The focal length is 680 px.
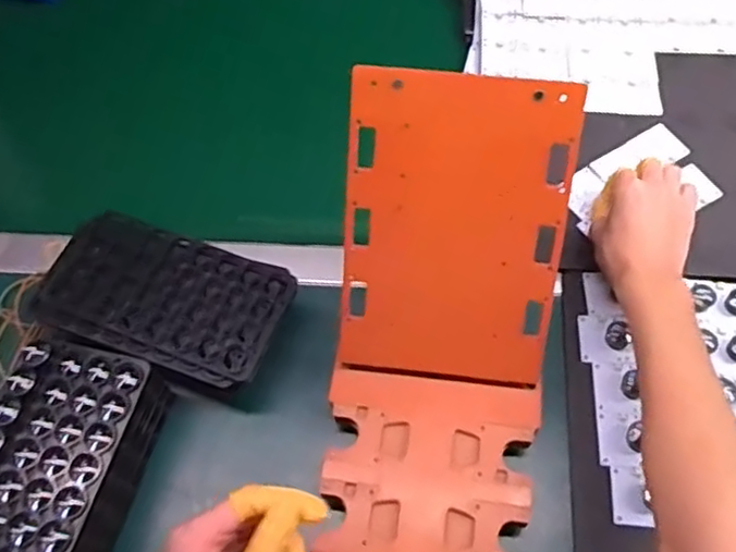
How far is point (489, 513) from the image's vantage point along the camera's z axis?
19.72 inches

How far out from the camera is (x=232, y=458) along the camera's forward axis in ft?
1.942

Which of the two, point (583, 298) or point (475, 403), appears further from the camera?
point (583, 298)

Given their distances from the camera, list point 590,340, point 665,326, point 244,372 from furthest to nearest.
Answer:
point 590,340, point 244,372, point 665,326

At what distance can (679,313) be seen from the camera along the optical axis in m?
0.493

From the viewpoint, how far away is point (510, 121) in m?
0.467

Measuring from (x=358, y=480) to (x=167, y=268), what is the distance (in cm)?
24.1

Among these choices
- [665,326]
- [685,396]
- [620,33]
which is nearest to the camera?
[685,396]

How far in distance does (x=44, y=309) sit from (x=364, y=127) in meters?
0.313

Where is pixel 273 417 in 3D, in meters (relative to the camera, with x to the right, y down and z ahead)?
(-0.083, 0.125, 0.609)

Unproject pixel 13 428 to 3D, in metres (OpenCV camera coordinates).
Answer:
(-0.255, 0.109, 0.498)

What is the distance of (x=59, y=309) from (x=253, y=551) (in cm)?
29.5

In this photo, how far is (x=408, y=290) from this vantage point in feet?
1.710

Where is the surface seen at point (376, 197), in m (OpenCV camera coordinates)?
(0.006, -0.058, 0.499)

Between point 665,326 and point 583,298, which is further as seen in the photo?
point 583,298

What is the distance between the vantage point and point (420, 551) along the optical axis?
494 mm

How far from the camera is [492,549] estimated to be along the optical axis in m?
0.490

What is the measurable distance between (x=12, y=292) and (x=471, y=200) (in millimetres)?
436

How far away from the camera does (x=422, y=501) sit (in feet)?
1.676

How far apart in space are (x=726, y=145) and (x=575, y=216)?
18.7 cm

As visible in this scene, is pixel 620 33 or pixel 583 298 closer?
pixel 583 298

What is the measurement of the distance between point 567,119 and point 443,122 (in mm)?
85

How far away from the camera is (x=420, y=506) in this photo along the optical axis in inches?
20.04
